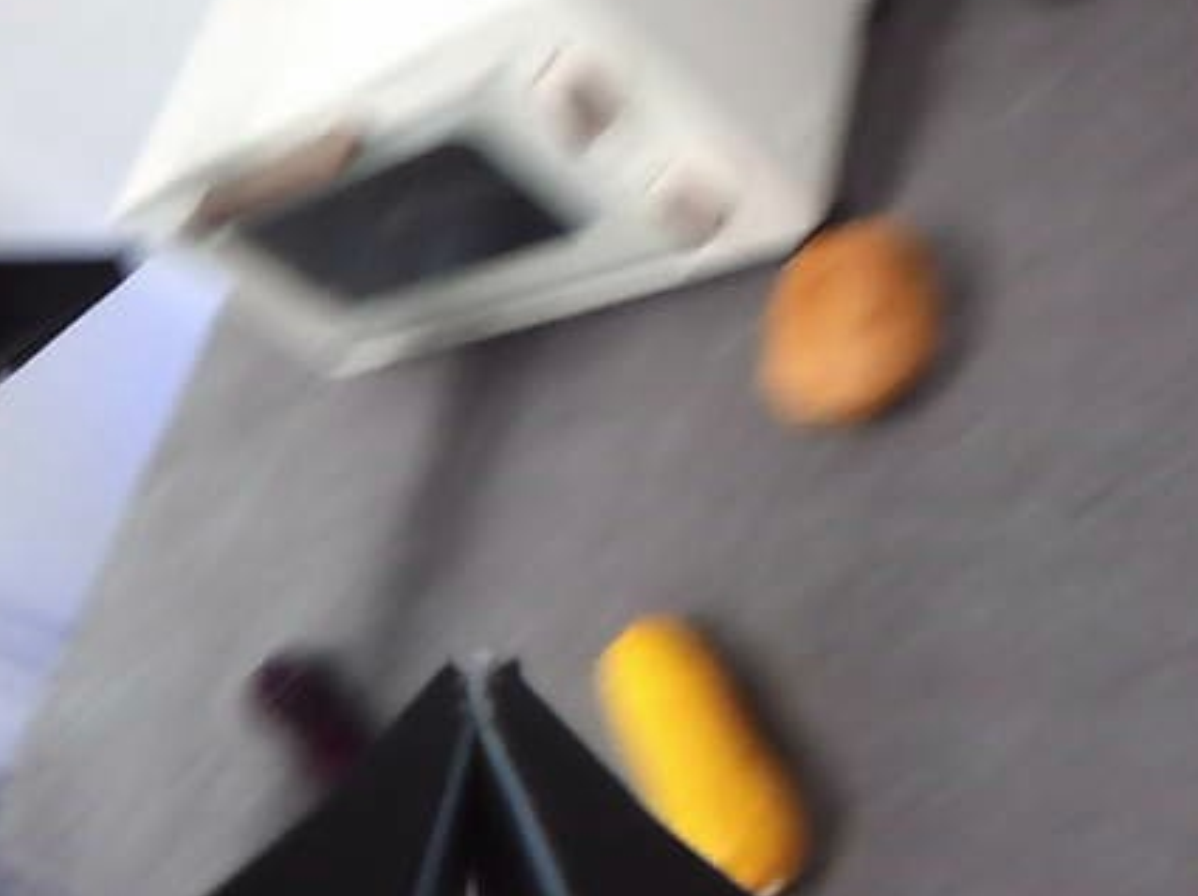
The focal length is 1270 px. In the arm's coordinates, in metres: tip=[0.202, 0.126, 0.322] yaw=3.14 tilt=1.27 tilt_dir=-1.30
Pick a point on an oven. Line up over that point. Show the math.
Oven: pixel (522, 88)
Spot straight below the gripper: below the picture
Error right in the picture: about -0.090 m
Error up in the picture: about 0.415 m
Picture right, in the arm's axes = (cos(yaw), sin(yaw)) = (cos(3.14), sin(3.14)) = (-1.000, 0.002)
Picture up, in the arm's axes = (-sin(yaw), cos(yaw)) = (-0.002, -1.000)
Move = error right * picture right + error up * picture up = -0.090 * (-1.000, 0.002) + 0.415 * (-0.002, -1.000) = (0.089, -0.415) m
Target = tip + move = (0.202, 0.126) + (0.089, -0.415) = (0.291, -0.289) m
Distance to move = sqrt(0.089^2 + (-0.415)^2) = 0.424 m
Lined up before moving (within 0.02 m)? 0.424 >= 0.02, so no
